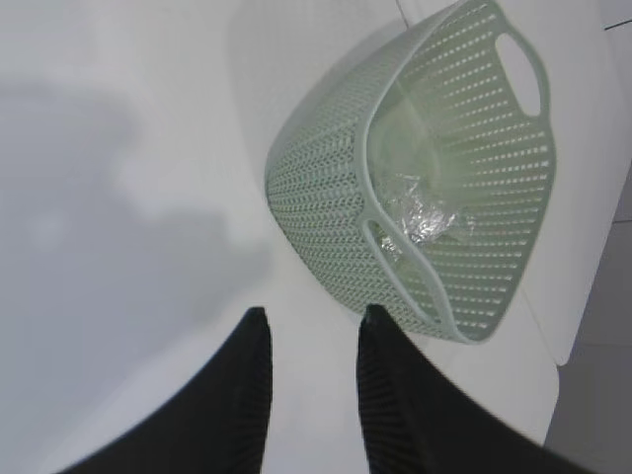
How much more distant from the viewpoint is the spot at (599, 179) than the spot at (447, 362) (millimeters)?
301 mm
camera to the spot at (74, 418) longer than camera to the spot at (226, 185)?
no
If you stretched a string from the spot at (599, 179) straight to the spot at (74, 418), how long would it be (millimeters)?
705 mm
